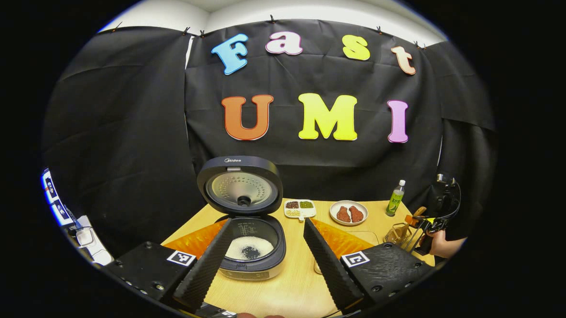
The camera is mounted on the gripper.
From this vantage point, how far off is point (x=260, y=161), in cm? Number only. 32.1
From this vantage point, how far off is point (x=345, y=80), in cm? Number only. 71.5
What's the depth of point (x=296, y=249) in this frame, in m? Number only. 0.445
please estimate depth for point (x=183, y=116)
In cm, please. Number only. 79.9
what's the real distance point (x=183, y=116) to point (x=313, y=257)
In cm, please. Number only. 107.6
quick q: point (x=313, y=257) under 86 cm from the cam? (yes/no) Yes.
